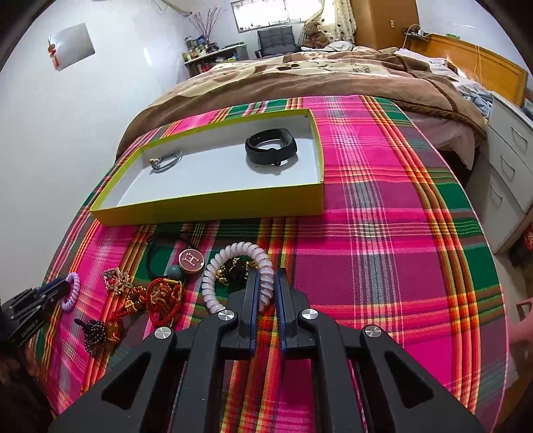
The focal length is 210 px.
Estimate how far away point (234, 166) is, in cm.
22.4
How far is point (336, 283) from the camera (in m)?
0.123
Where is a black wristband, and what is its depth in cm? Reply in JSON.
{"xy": [263, 157], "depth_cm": 20.2}
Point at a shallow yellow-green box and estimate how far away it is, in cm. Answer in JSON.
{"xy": [213, 182], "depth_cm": 21.3}
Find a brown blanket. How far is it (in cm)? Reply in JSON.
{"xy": [404, 80], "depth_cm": 53.0}
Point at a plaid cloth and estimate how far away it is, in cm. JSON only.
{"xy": [396, 253], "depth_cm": 12.3}
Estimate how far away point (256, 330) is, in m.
0.074
